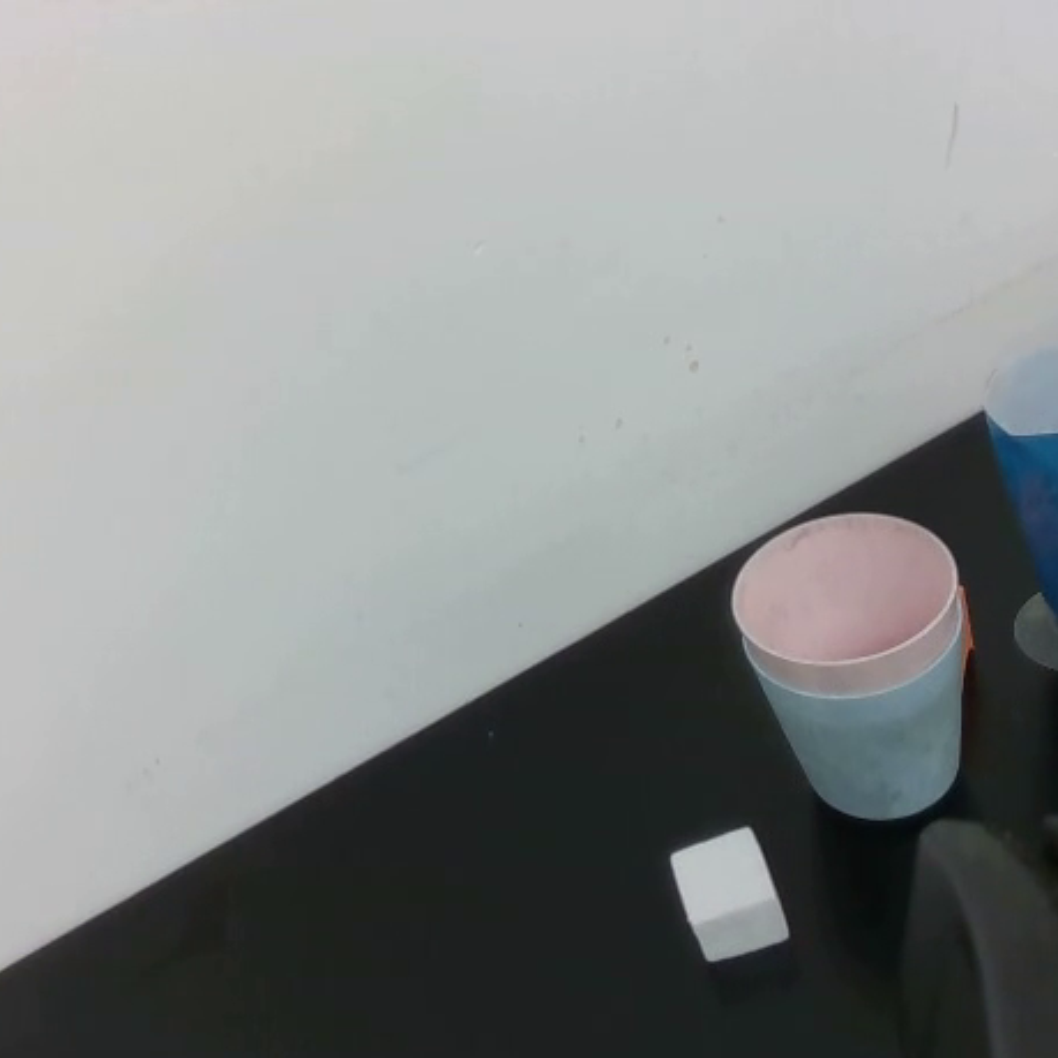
Input: Before the grasp: does the white block at <724, 886> fit within a 7.7 cm grip aperture? Return JSON.
Output: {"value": true}
Input: I'd like to know the width of the pink cup at <847, 609>. (Unit: cm) Round it. Return JSON.
Output: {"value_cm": 8}
Input: Please tell me the depth of the white block at <724, 886> as seen from the camera. (Unit: cm) Round it. Return JSON.
Output: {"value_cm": 53}
Input: How far apart are the blue cup at <879, 754> and the white block at <724, 886> in real space, point to point (cm)? Round it. Return JSON.
Output: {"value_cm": 8}
